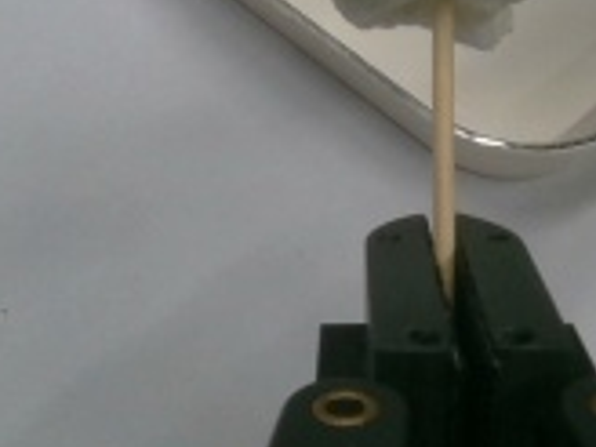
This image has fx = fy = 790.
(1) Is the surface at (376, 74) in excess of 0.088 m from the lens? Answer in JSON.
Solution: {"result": true}
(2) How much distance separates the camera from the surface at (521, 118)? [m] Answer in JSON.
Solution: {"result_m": 0.185}
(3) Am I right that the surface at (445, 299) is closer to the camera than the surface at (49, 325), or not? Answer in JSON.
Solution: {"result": true}
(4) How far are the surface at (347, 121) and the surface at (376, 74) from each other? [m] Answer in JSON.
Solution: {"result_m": 0.020}
